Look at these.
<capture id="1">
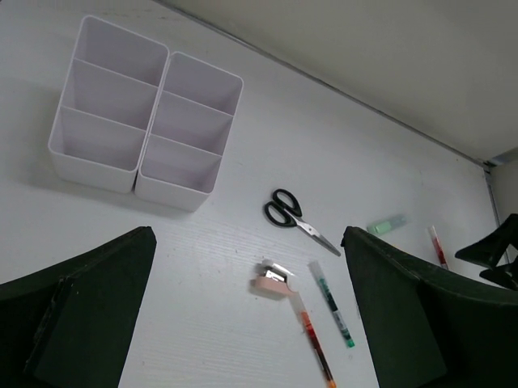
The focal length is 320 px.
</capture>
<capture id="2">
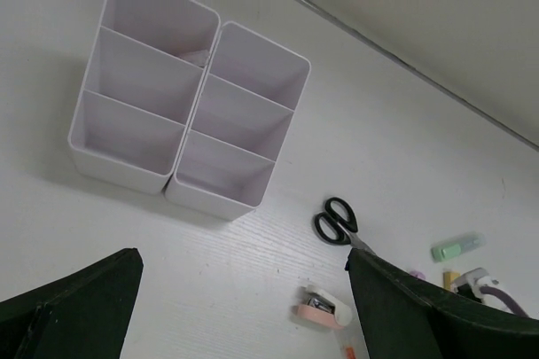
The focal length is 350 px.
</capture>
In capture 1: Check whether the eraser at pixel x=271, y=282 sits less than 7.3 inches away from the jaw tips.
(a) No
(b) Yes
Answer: a
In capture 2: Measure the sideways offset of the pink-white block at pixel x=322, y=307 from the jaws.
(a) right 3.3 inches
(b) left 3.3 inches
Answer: a
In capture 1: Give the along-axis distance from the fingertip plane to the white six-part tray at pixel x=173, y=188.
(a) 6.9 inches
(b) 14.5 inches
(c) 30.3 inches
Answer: a
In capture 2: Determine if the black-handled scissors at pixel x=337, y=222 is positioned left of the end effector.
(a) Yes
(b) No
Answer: b
